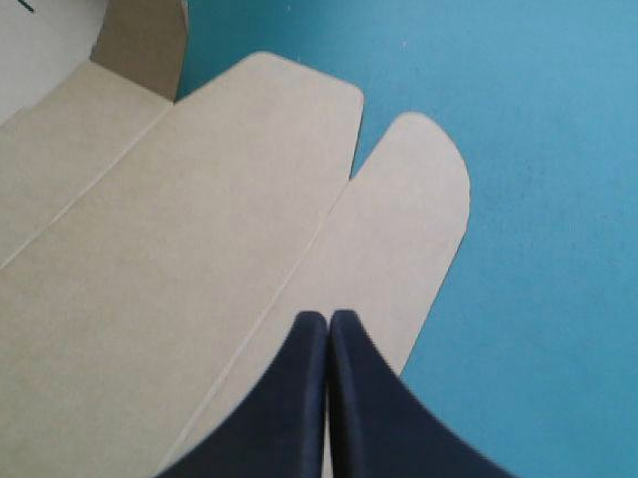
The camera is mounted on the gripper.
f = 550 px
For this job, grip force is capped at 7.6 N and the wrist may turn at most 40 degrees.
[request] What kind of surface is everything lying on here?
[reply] A plain teal-blue surface
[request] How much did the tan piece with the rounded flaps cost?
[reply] The photo doesn't show what it cost, so I can't tell.
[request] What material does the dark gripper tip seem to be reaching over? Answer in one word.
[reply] Cardboard
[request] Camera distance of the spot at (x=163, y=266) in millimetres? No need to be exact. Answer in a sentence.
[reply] It's 401 millimeters away.
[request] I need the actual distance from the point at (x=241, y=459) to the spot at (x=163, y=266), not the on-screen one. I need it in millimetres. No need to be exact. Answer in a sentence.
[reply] They're about 347 millimeters apart.
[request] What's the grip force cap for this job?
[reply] 7.6 N
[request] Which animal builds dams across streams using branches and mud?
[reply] The beaver
